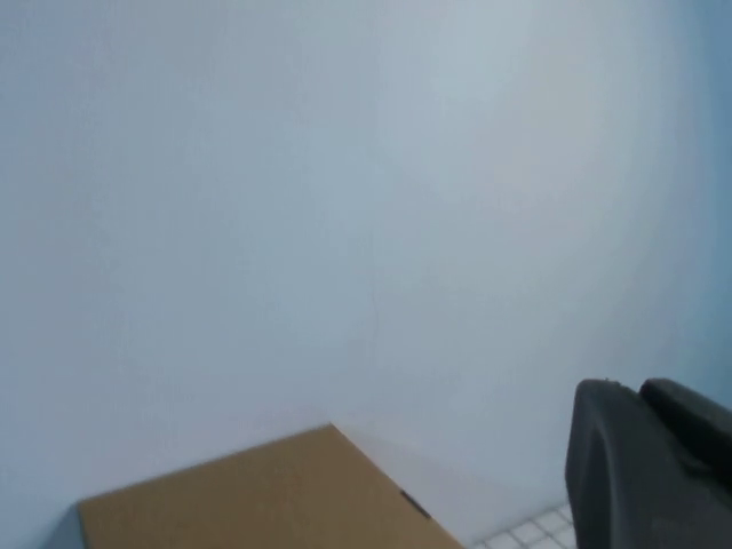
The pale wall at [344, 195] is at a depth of 64 cm.
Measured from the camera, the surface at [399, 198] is 68 cm away.
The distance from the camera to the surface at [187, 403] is 62 cm.
